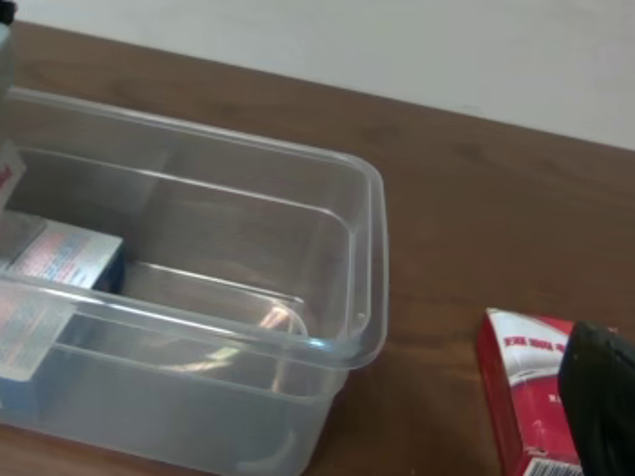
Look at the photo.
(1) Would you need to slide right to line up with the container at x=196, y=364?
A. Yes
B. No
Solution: B
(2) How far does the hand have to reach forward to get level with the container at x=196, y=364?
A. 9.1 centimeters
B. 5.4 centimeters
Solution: A
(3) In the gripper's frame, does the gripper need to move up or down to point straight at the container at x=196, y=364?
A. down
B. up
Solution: A
